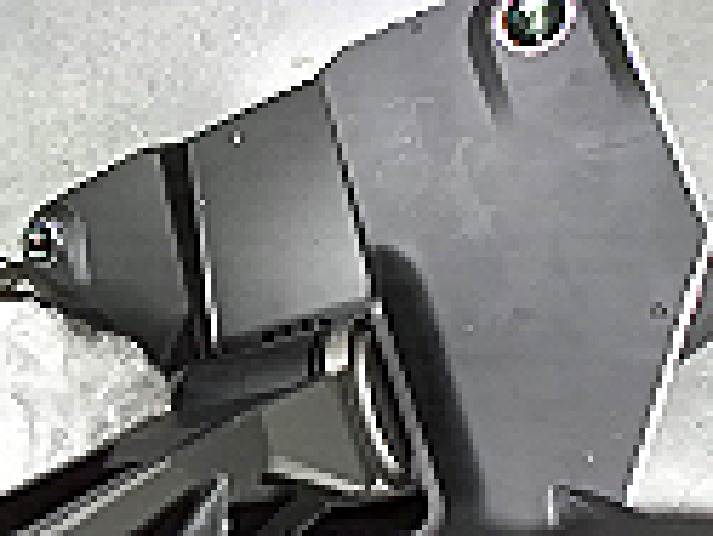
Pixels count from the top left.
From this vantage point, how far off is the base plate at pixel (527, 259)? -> 39 cm.
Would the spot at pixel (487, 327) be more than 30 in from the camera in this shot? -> No.
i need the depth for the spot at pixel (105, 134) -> 87 cm.
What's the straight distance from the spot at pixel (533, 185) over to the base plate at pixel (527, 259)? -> 6 cm.
